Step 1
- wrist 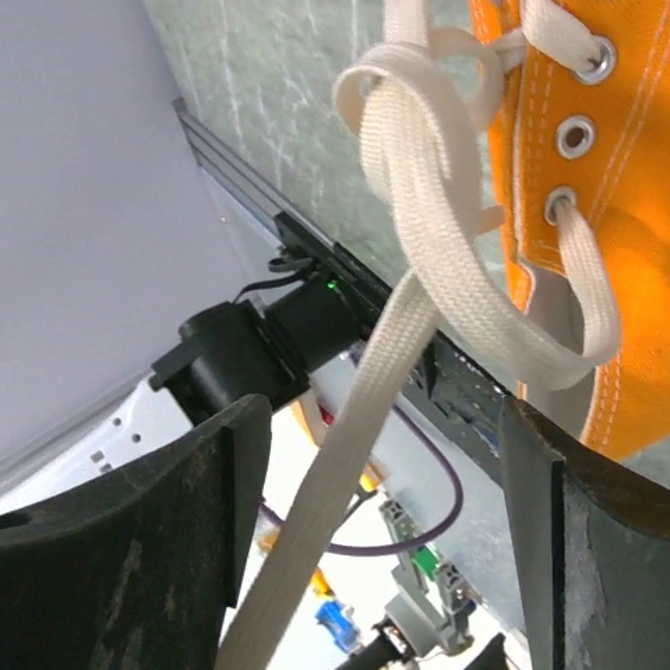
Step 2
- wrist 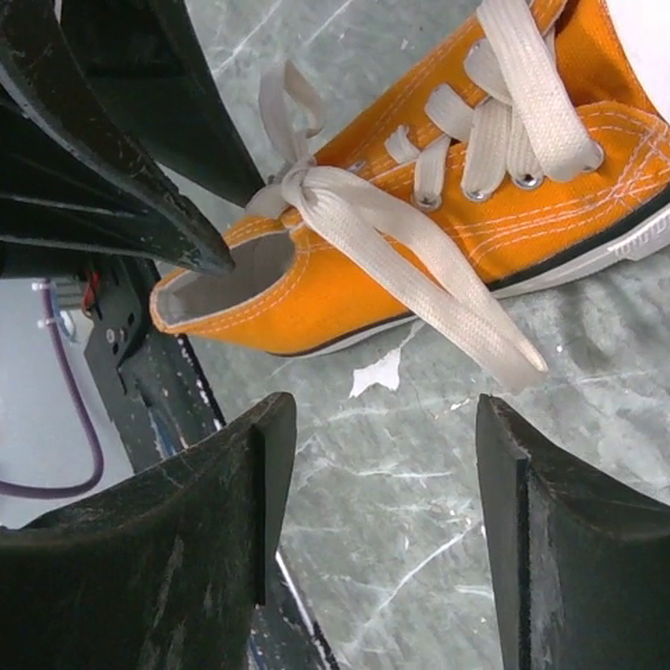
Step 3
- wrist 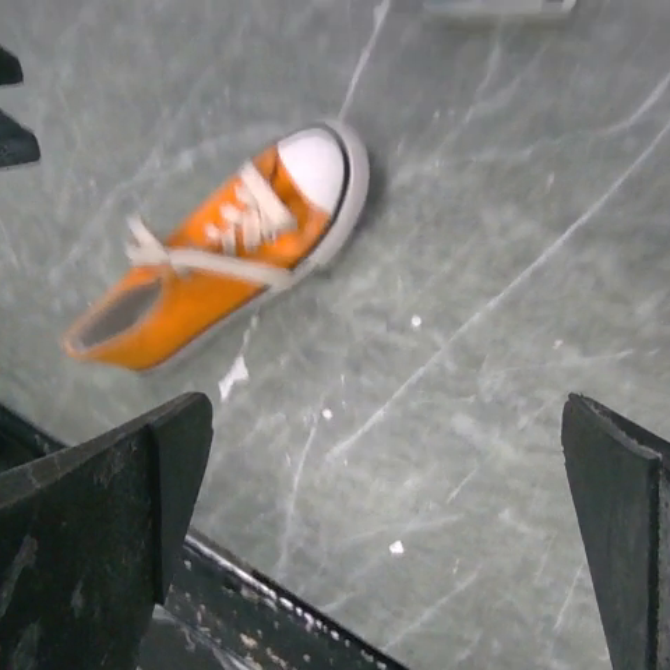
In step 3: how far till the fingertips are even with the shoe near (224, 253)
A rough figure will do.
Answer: 23 centimetres from the fingertips.
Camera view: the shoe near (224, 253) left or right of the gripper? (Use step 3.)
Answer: I'm going with left.
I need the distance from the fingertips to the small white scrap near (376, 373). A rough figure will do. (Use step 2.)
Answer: 12 centimetres from the fingertips.
